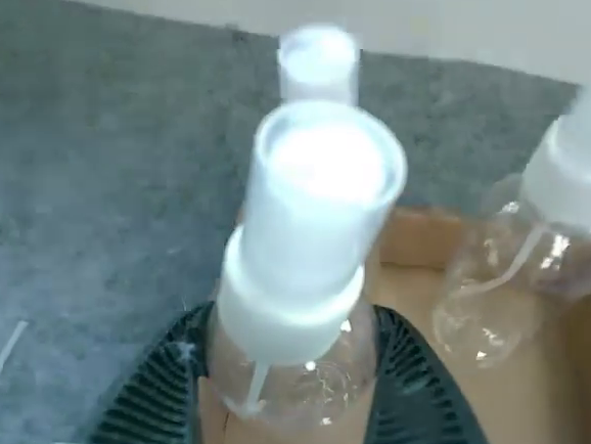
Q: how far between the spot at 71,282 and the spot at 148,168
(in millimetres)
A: 77 mm.
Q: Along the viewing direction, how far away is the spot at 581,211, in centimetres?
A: 10.2 cm.
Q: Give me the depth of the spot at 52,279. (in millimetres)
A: 236 mm.
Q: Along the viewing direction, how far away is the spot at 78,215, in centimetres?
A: 25.7 cm.
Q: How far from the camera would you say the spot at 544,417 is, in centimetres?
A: 17.9 cm.
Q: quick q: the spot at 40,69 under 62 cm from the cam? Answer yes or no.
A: Yes.
